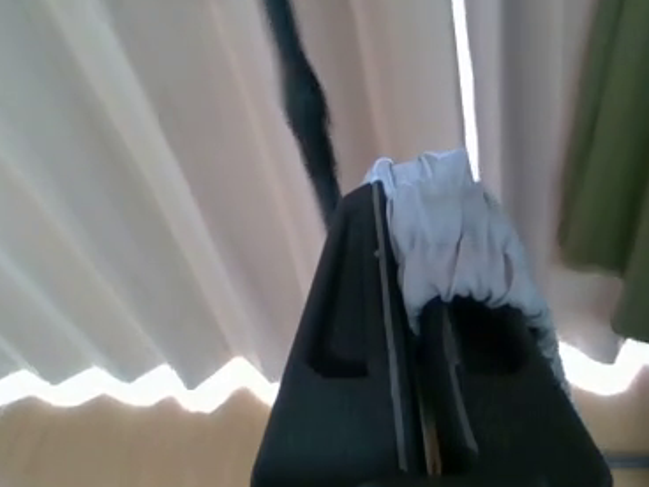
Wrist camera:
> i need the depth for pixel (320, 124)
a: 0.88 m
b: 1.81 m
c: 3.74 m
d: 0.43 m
d: 0.43 m
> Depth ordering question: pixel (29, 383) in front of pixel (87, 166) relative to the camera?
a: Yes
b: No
b: No
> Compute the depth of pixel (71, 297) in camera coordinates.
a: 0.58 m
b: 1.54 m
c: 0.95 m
c: 0.95 m
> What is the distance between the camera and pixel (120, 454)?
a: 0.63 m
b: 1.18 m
b: 1.18 m
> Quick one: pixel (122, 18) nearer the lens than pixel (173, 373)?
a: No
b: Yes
b: Yes
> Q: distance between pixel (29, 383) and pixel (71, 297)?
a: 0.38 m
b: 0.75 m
a: 0.38 m
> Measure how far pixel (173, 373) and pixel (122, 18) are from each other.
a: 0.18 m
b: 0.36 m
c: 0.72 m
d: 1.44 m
c: 0.72 m
